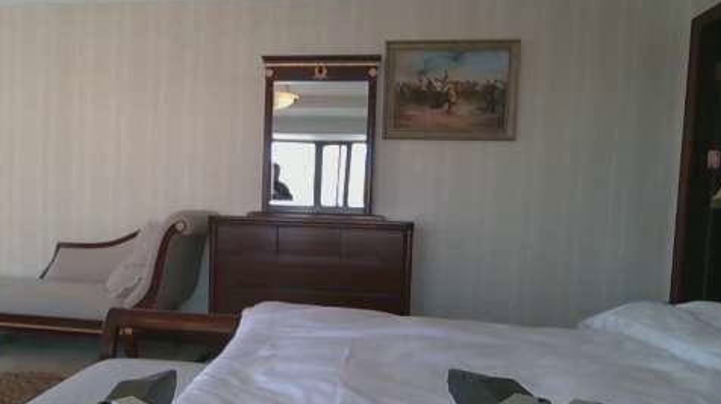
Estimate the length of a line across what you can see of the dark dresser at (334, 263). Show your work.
Physical span ≈ 112.6 cm
Edge pixels: (209, 263), (409, 264)
Span in the image = sqrt((409 - 209)^2 + (264 - 263)^2) = 200 px
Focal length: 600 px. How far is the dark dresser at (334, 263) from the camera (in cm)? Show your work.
Distance = focal length * physical span / span in the image = 600 * 112.6 / 200 = 337.8 cm
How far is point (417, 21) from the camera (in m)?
3.634
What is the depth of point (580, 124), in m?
3.532
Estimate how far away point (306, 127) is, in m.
3.736
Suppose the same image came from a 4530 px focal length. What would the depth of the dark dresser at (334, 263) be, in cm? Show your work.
Distance = focal length * physical span / span in the image = 4530 * 112.6 / 200 = 2550.4 cm
